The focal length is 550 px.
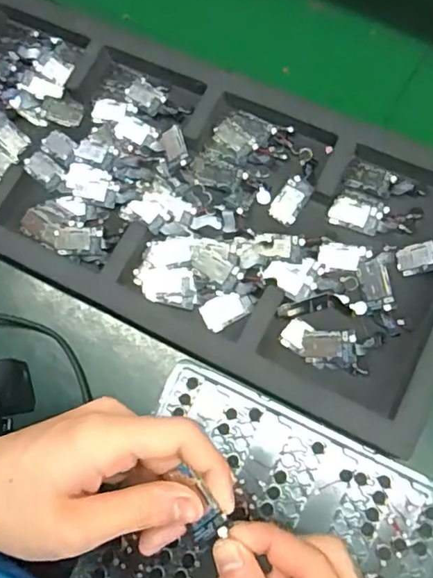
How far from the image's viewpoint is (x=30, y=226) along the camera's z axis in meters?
0.44

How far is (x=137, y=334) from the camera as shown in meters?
0.43

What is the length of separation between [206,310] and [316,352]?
0.285 feet

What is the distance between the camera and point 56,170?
0.46m

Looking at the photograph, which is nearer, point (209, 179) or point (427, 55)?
point (209, 179)

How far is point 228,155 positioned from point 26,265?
18.6cm

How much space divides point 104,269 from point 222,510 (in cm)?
21.6

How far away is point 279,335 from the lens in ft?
1.33

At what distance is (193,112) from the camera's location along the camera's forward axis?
0.45 metres

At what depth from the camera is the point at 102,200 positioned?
44.3 centimetres

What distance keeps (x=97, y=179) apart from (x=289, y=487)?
279 mm

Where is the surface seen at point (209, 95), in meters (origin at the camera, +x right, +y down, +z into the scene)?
(-0.006, -0.163, 0.448)

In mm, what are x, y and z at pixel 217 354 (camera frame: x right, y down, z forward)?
(0, 47, 413)

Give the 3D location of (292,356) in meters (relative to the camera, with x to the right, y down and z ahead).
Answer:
(0.055, 0.047, 0.405)

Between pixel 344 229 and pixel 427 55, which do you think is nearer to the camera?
pixel 344 229

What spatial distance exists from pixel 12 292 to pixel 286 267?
218 millimetres

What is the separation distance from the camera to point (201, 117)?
1.473ft

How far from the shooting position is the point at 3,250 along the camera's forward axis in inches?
17.14

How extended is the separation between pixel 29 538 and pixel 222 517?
9.2 cm

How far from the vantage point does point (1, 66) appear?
48.6 cm
